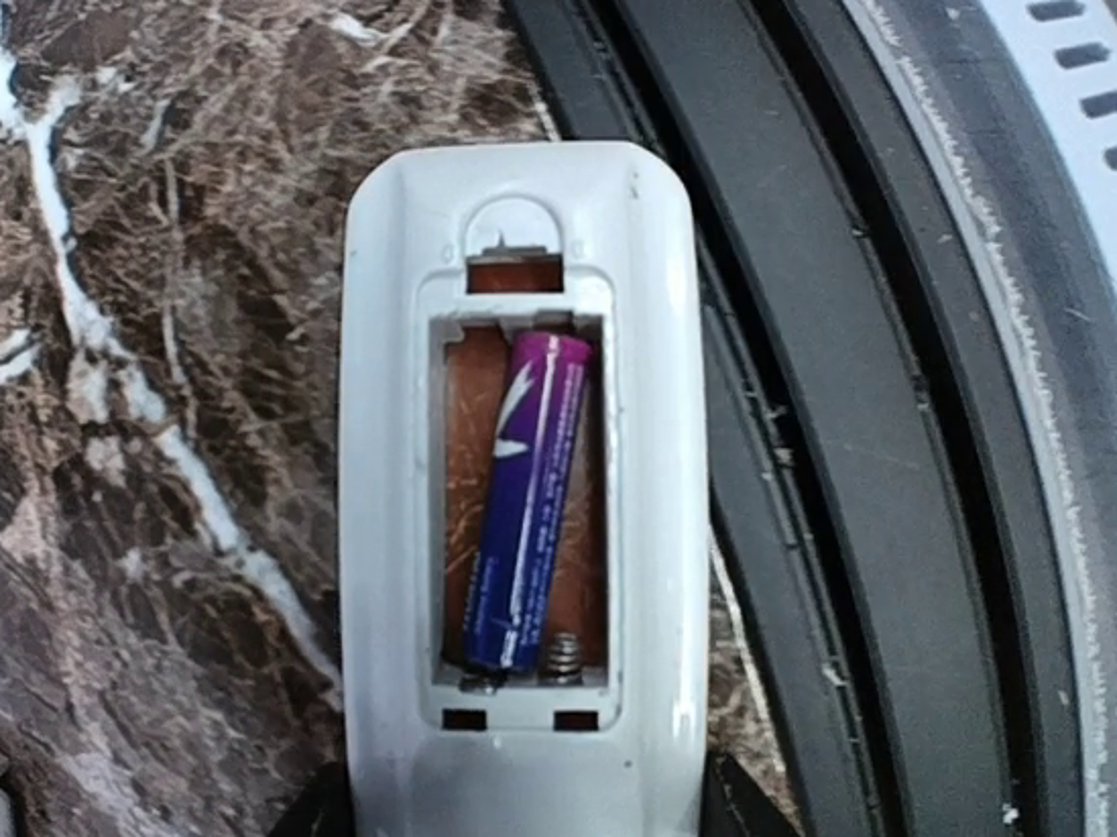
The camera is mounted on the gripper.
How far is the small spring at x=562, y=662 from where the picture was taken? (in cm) 8.4 cm from the camera.
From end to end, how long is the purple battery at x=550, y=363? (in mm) That's around 42 mm.
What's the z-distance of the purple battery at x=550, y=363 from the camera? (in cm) Somewhere near 8.6 cm.
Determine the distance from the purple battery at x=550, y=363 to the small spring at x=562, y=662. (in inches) Looks like 1.5 in.
